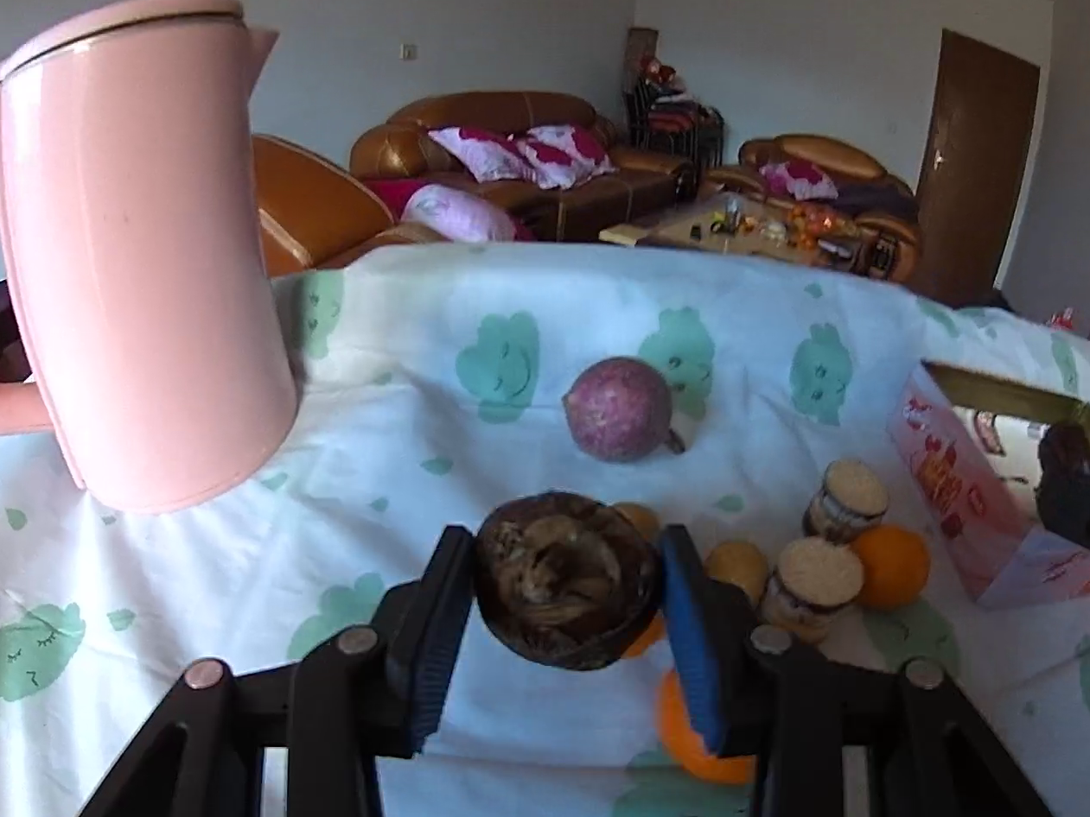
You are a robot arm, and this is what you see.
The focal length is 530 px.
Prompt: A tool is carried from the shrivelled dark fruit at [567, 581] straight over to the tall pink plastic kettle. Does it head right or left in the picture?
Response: left

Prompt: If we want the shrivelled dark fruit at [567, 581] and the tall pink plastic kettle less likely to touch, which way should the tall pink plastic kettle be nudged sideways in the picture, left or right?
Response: left

